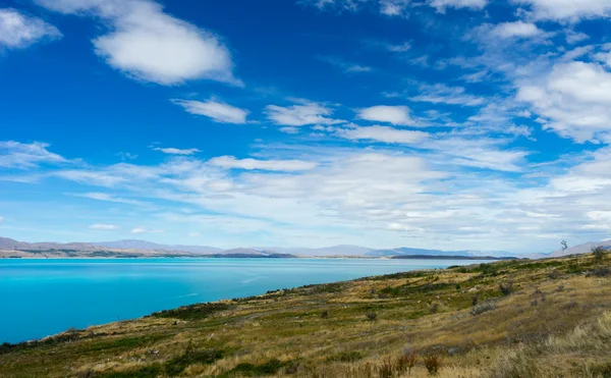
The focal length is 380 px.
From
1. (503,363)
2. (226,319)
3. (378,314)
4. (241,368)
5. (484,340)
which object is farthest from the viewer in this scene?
(226,319)

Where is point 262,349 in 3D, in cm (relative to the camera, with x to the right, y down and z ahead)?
(-253, 941, 2214)

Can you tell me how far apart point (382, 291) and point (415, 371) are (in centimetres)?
4437

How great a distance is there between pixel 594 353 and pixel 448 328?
38.3 feet

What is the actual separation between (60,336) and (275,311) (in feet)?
71.4

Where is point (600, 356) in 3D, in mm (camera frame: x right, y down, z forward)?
(6500, 3682, 8352)

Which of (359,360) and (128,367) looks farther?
(128,367)

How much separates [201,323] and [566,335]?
3633 centimetres

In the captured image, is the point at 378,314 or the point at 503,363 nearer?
the point at 503,363

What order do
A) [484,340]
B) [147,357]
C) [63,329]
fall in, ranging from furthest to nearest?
[63,329]
[147,357]
[484,340]

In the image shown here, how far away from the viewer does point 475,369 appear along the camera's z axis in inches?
400

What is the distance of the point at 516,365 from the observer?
26.2 ft

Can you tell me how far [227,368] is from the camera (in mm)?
18531

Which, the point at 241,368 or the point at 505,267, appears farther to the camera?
the point at 505,267

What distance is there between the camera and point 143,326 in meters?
42.0

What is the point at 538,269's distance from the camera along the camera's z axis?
158 feet

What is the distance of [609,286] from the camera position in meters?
21.0

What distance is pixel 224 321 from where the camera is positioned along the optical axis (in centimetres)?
4009

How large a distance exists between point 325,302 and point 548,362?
42.5 meters

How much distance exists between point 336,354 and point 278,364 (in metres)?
2.80

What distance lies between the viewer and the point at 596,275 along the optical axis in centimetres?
2866

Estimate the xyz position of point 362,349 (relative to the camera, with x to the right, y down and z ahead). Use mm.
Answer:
(2742, 7806, 18375)

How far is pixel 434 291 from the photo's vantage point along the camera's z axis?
1857 inches
